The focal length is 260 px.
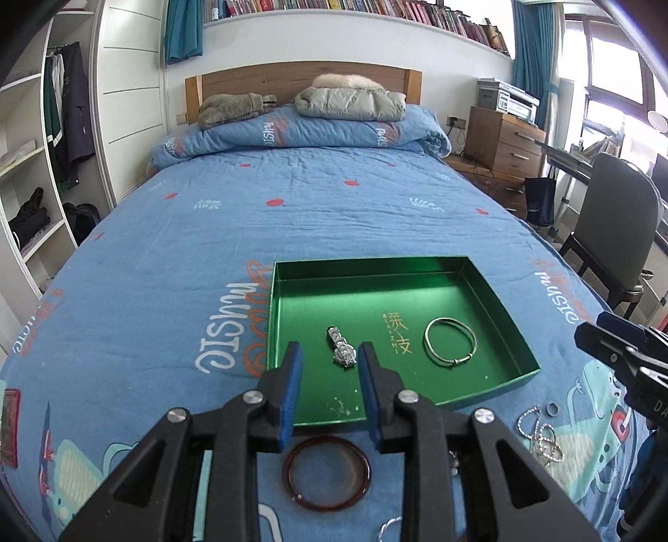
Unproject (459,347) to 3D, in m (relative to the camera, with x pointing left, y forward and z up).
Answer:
(-0.156, 0.277, -0.082)

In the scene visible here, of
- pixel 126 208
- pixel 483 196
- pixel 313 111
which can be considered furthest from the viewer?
pixel 313 111

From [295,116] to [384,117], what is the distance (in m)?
0.432

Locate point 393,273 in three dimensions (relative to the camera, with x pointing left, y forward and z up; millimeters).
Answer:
(-94, 372, 11)

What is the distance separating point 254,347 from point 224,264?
0.588 feet

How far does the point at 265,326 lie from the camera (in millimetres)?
299

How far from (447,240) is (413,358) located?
308 millimetres

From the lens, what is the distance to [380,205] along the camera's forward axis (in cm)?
58.7

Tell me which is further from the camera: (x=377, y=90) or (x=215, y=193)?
(x=377, y=90)

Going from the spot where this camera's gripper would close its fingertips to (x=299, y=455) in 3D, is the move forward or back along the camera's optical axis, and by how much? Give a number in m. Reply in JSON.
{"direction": "forward", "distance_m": 0.060}

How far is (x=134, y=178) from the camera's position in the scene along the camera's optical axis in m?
1.095

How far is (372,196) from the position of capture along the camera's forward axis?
636mm

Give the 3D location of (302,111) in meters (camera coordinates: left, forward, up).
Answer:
(0.135, 1.025, 0.811)

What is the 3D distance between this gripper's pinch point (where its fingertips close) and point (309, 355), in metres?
0.149

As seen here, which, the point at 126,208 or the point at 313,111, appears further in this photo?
the point at 313,111

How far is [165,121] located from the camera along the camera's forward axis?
128.6 cm

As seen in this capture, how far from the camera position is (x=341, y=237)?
1.526 feet

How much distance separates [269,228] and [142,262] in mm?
267

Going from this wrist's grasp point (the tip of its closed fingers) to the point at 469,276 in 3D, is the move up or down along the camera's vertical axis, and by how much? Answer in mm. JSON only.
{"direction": "up", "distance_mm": 42}

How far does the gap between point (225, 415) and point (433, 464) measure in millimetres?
58

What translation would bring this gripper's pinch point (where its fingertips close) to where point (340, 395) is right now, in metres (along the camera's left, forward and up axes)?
(-0.010, 0.105, -0.079)

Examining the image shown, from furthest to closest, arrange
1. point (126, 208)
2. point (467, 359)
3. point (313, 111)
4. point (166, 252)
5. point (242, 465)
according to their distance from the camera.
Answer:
point (313, 111) > point (126, 208) > point (166, 252) > point (467, 359) > point (242, 465)

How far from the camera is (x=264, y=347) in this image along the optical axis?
275mm

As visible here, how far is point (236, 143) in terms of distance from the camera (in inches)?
41.36

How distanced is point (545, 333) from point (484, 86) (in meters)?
1.893

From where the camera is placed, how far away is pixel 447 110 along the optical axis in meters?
1.418

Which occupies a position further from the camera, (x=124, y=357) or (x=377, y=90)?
(x=377, y=90)
